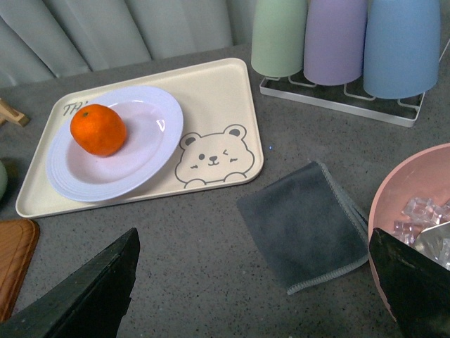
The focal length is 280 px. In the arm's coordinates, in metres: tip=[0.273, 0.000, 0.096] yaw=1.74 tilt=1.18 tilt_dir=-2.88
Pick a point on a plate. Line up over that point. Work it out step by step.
Plate: at (83, 176)
Where the gripper would land: (281, 328)
Gap right in the picture ~ -0.269 m
Gap up in the picture ~ 0.201 m
Picture right, in the arm's axes = (cos(yaw), sin(yaw)) = (cos(1.74), sin(1.74)) = (-0.168, 0.986)
Picture up, in the arm's axes = (-sin(yaw), cos(yaw)) = (-0.986, -0.168)
Move = gap right * picture right + gap up * picture up = -0.269 * (-0.168, 0.986) + 0.201 * (-0.986, -0.168) = (-0.153, -0.299) m
Target = tip + move = (0.273, 0.000) + (-0.153, -0.299) = (0.120, -0.299) m
Distance to move = sqrt((-0.153)**2 + (-0.299)**2) = 0.336 m
Lined up before the move (within 0.02 m)? 0.336 >= 0.02, so no
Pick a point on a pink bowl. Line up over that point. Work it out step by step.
Pink bowl: at (422, 175)
Where the gripper would land: (281, 328)
Gap right in the picture ~ 0.151 m
Gap up in the picture ~ 0.115 m
Picture right, in the arm's axes = (cos(yaw), sin(yaw)) = (cos(1.74), sin(1.74)) = (-0.168, 0.986)
Picture up, in the arm's axes = (-sin(yaw), cos(yaw)) = (-0.986, -0.168)
Move = gap right * picture right + gap up * picture up = 0.151 * (-0.168, 0.986) + 0.115 * (-0.986, -0.168) = (-0.139, 0.130) m
Target = tip + move = (0.273, 0.000) + (-0.139, 0.130) = (0.134, 0.130) m
Distance to move = sqrt((-0.139)**2 + 0.130**2) = 0.190 m
Lined up before the move (within 0.02 m)? 0.190 >= 0.02, so no
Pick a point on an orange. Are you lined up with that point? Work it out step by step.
Orange: at (97, 127)
Where the gripper would land: (281, 328)
Gap right in the picture ~ -0.230 m
Gap up in the picture ~ 0.249 m
Picture right, in the arm's axes = (cos(yaw), sin(yaw)) = (cos(1.74), sin(1.74)) = (-0.168, 0.986)
Picture up, in the arm's axes = (-sin(yaw), cos(yaw)) = (-0.986, -0.168)
Move = gap right * picture right + gap up * picture up = -0.230 * (-0.168, 0.986) + 0.249 * (-0.986, -0.168) = (-0.207, -0.269) m
Target = tip + move = (0.273, 0.000) + (-0.207, -0.269) = (0.066, -0.269) m
Distance to move = sqrt((-0.207)**2 + (-0.269)**2) = 0.339 m
Lined up (within 0.02 m)? 0.339 >= 0.02, so no
